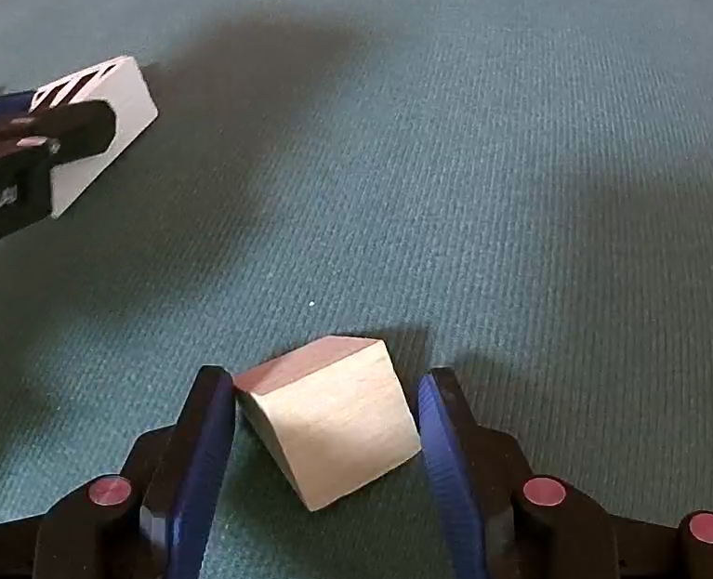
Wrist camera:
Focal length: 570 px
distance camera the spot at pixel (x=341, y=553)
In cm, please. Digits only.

11.5

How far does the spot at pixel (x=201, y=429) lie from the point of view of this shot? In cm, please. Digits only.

9.3

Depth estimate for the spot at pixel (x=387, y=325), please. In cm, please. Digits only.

14.7

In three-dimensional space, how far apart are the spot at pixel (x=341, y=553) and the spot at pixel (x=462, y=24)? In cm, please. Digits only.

21.5

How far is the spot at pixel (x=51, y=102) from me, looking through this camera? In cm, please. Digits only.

17.2

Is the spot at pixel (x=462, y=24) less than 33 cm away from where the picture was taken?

yes

